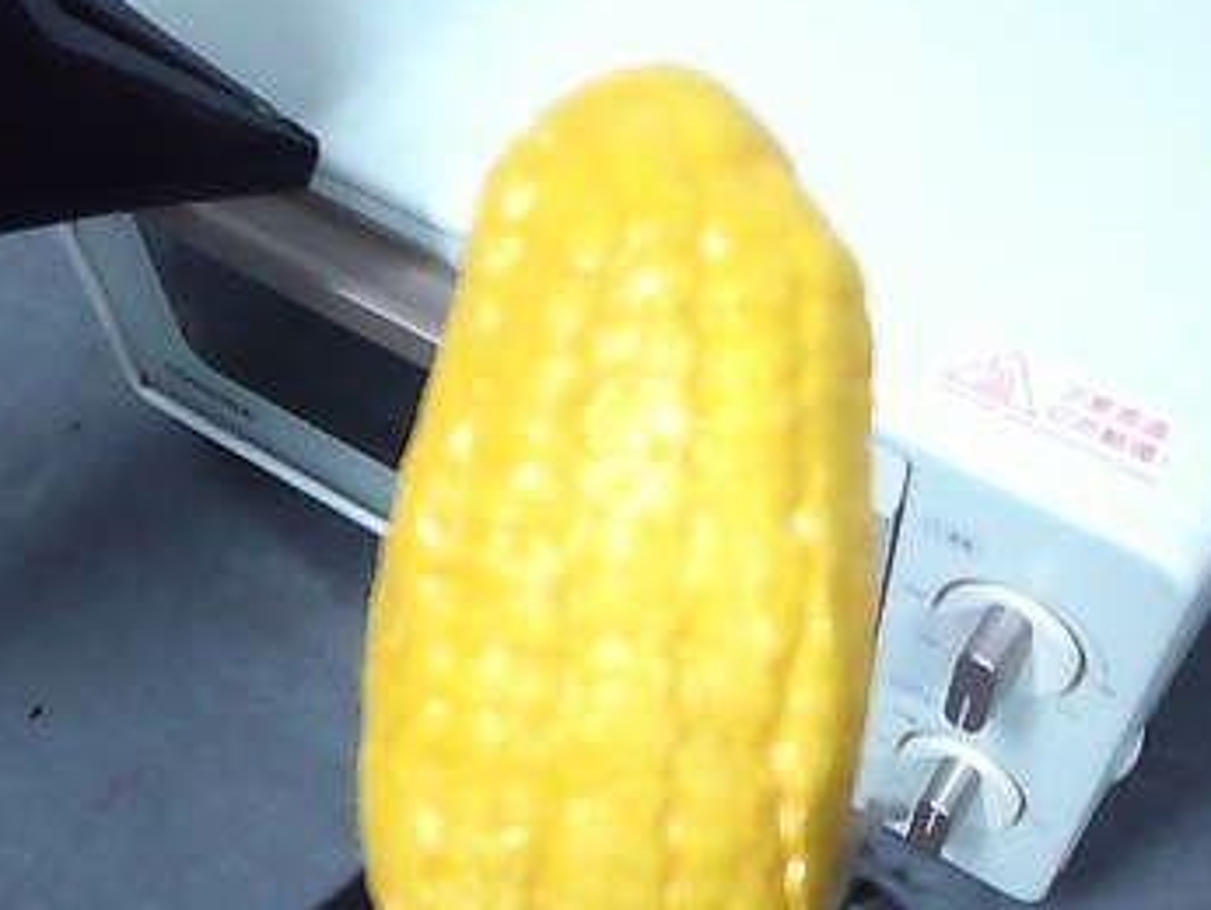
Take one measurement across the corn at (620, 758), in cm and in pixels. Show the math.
Actual size ≈ 3.4 cm
Opposite edges: (360, 747), (857, 769)
Apparent size = √((857 - 360)² + (769 - 747)²) = 497 px
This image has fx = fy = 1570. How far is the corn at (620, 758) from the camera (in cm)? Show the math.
Depth = focal length × actual size / apparent size = 1570 × 3.4 / 497 = 10.7 cm
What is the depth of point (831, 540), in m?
0.11
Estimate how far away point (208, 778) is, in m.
0.53
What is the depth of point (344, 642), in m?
0.56
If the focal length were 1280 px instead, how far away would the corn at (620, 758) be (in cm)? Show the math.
Depth = focal length × actual size / apparent size = 1280 × 3.4 / 497 = 8.8 cm
